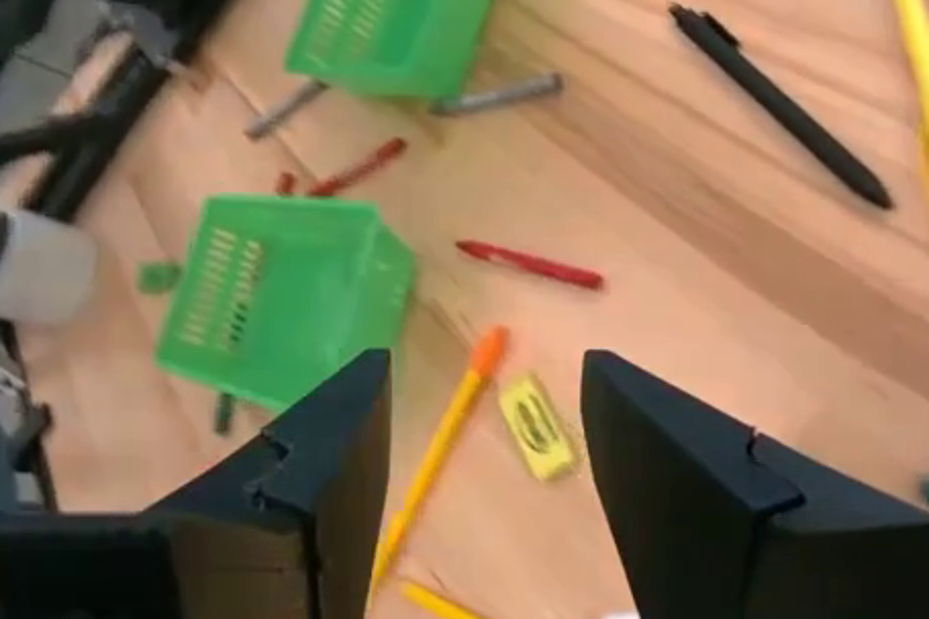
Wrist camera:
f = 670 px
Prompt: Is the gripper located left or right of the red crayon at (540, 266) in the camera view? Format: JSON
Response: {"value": "left"}

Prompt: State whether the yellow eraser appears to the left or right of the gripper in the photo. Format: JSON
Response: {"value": "right"}

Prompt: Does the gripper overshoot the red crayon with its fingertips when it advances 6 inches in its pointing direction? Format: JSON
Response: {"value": false}

